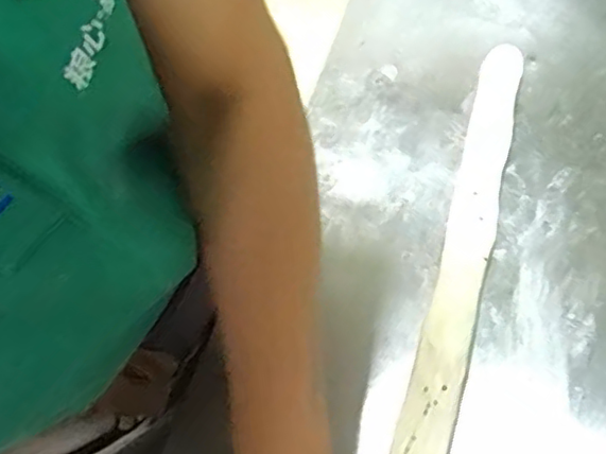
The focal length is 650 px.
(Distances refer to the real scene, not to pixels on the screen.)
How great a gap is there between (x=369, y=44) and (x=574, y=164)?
228 mm

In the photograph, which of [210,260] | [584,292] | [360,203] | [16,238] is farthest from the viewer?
[360,203]

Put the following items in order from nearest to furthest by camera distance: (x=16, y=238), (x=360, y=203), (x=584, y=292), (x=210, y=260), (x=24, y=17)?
(x=24, y=17)
(x=16, y=238)
(x=210, y=260)
(x=584, y=292)
(x=360, y=203)

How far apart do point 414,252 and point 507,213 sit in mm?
83

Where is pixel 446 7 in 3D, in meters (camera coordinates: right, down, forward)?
(0.148, -0.223, 0.633)

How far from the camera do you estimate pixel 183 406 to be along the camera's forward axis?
1.701 feet

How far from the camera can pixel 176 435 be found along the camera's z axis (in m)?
0.51

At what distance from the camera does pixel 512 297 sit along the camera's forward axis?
47.5 cm

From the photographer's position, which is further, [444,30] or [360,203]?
[444,30]

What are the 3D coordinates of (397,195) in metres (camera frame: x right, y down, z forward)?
(0.081, -0.027, 0.532)

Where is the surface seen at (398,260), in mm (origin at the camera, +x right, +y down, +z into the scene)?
(77, 25, 500)

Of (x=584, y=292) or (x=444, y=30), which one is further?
(x=444, y=30)

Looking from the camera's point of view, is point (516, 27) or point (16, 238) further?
point (516, 27)

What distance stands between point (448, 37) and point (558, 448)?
0.39 meters

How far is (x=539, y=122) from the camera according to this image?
1.808 ft

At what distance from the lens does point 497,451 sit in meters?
0.43

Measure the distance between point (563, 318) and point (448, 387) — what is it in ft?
0.34

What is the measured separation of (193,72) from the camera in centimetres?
30.3

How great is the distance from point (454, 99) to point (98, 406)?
0.39 m

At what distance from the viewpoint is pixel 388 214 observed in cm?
52.6

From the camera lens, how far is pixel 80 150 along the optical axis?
0.745 feet

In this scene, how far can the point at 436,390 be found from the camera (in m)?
0.44

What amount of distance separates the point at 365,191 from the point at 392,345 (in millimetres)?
135
